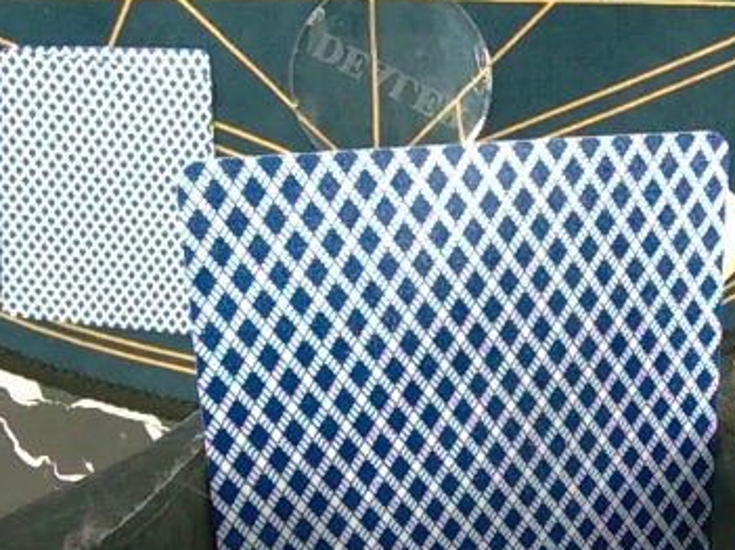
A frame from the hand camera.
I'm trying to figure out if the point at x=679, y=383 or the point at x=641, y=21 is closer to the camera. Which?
point at x=679, y=383
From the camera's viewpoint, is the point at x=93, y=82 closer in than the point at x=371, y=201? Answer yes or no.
No.
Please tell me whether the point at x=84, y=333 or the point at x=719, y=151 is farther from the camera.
point at x=84, y=333
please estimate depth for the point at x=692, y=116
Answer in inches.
11.5
